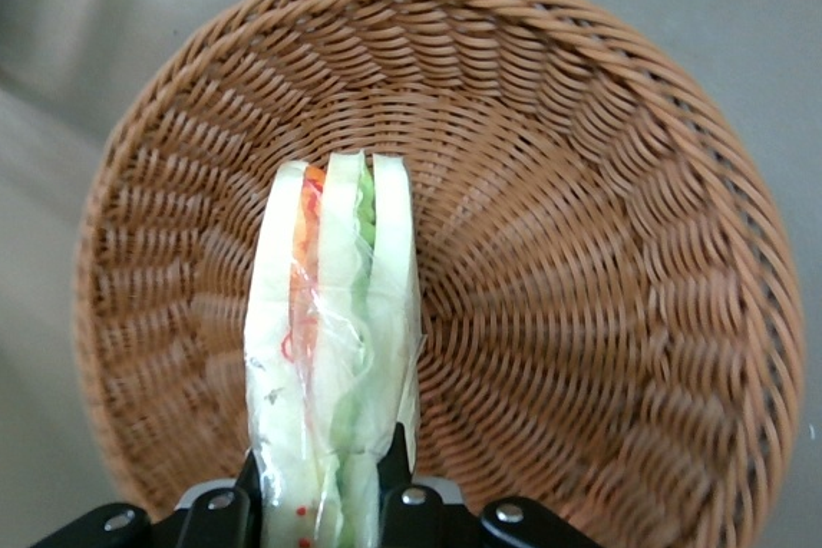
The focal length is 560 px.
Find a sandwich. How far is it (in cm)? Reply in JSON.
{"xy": [332, 342], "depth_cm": 13.3}
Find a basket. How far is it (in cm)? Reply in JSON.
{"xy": [593, 268], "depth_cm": 23.6}
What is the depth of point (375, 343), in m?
0.134
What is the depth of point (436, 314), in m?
0.257
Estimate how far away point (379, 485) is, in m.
0.119
